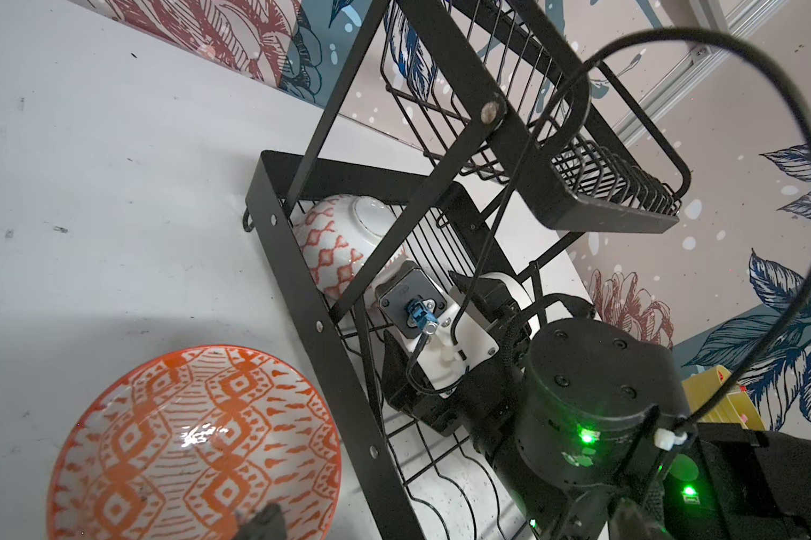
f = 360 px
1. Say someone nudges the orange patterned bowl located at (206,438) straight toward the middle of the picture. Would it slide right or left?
Right.
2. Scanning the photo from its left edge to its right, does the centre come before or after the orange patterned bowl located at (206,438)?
After.
